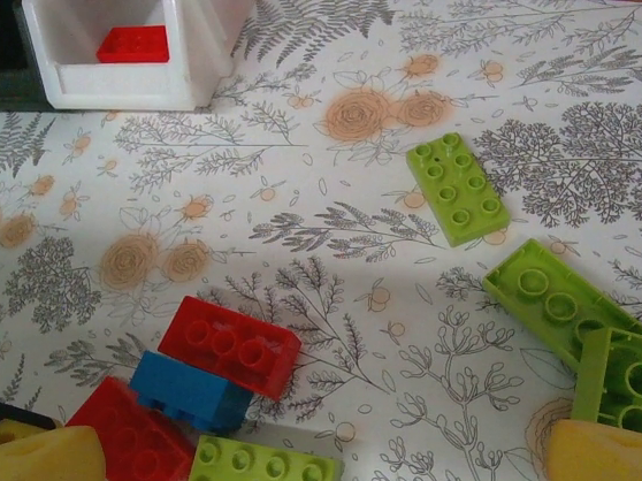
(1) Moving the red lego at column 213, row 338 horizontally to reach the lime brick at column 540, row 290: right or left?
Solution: right
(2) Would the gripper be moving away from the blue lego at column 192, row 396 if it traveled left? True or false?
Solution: false
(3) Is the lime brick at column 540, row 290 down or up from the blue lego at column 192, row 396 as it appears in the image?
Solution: up
